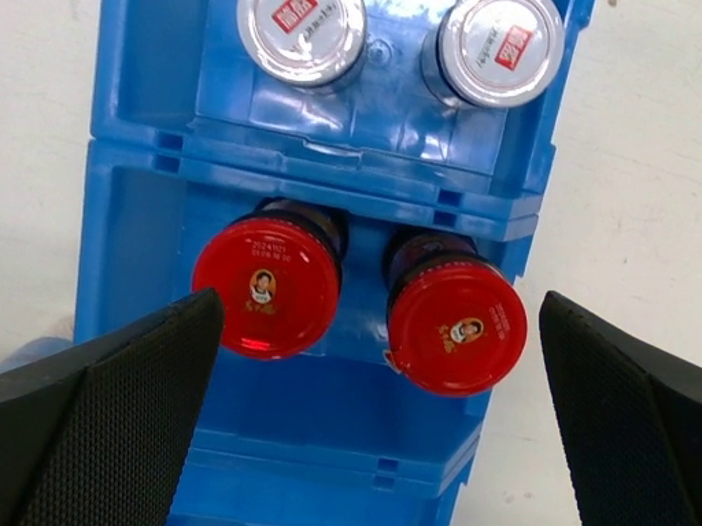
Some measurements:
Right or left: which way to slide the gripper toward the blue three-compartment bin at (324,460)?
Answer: Left.
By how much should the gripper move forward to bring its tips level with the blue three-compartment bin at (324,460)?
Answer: 1.1 centimeters.
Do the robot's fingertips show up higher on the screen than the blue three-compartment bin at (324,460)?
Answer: Yes.
